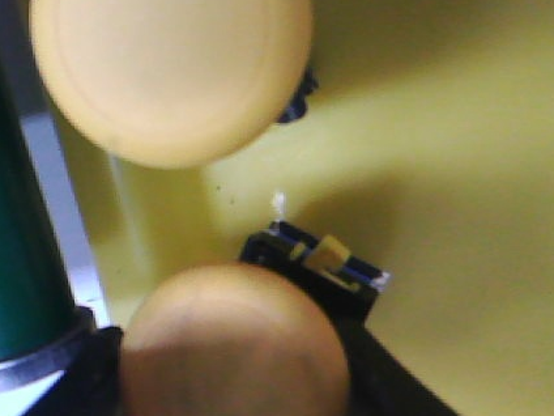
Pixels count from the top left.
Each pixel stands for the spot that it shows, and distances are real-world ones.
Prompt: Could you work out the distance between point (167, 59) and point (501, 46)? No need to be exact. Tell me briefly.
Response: That's roughly 10 cm.

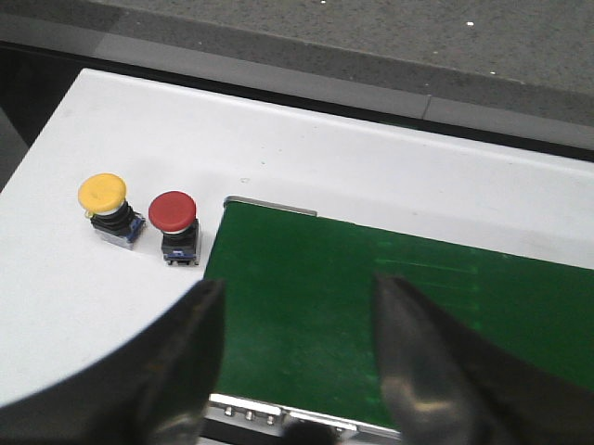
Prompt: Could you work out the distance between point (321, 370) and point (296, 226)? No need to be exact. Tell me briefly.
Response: That's roughly 11 cm.

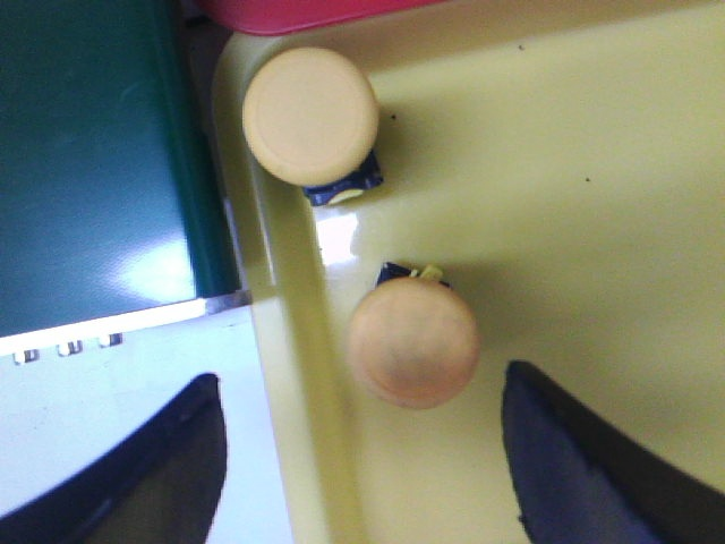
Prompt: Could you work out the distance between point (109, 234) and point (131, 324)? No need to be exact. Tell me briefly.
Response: That's roughly 3 cm.

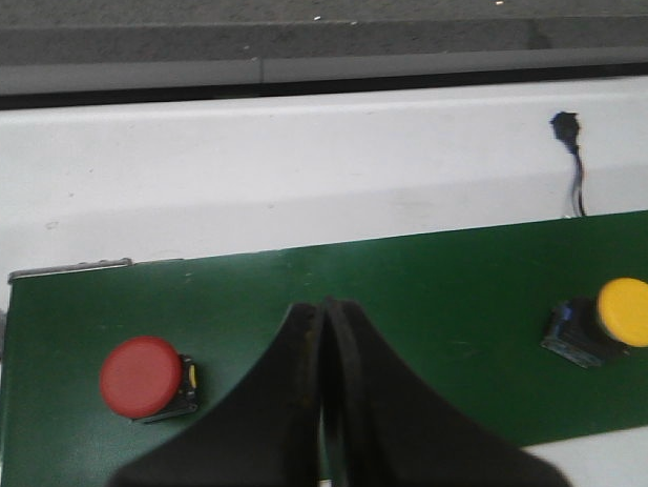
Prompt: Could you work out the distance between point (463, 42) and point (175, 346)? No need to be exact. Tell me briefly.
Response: That's roughly 34 cm.

